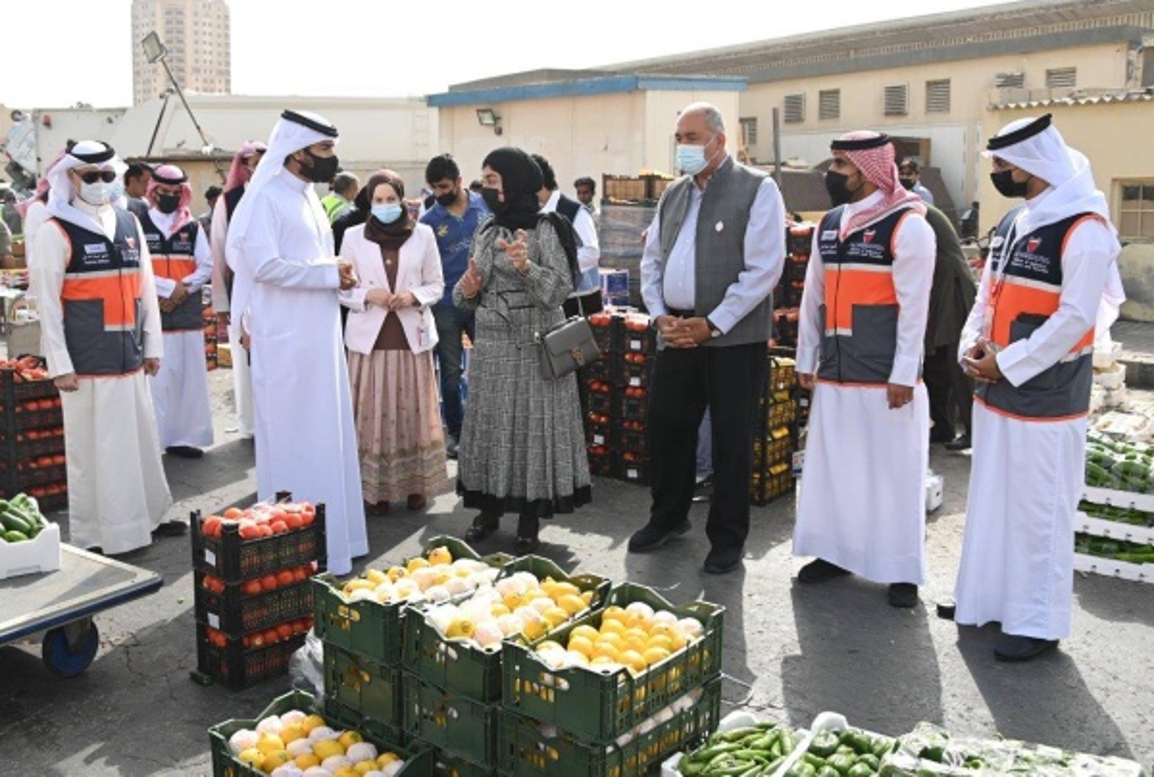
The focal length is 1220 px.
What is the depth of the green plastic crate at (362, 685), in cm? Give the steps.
Edges: (324, 643), (399, 728)
Physical size ≈ 40.9 cm
Size in pixels = √((399 - 324)² + (728 - 643)²) = 113 px
Distance = focal length · physical size / size in pixels = 1220 · 40.9 / 113 = 441.6 cm
